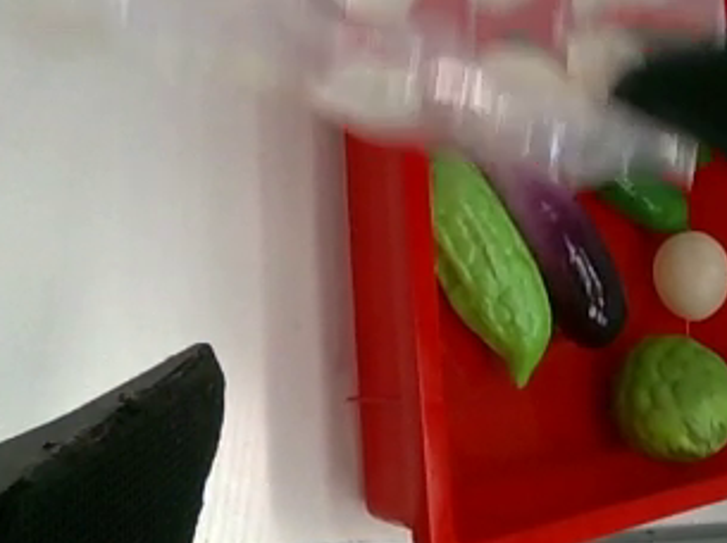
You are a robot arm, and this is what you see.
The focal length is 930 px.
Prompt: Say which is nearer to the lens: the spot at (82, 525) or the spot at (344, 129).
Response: the spot at (82, 525)

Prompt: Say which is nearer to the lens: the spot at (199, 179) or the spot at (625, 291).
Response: the spot at (199, 179)

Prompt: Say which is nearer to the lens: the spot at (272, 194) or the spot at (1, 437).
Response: the spot at (1, 437)

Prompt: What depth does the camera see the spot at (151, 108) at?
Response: 41.0 centimeters

